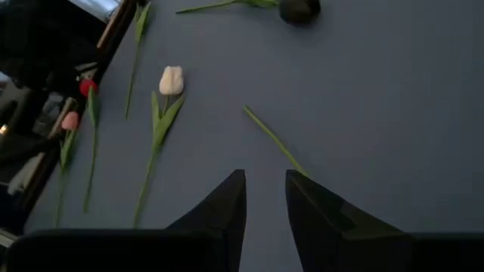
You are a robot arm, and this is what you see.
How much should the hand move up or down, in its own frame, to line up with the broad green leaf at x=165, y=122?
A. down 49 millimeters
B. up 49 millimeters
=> A
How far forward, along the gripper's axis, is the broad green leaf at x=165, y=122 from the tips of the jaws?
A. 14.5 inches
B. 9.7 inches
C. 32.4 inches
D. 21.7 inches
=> B
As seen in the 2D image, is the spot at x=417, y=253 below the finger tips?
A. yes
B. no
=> A
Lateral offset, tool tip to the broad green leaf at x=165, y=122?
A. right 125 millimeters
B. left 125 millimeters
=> B
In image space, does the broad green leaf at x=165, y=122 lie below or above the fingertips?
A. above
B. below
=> A
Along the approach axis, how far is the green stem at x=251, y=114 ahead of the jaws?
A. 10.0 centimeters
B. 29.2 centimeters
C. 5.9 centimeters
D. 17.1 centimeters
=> D
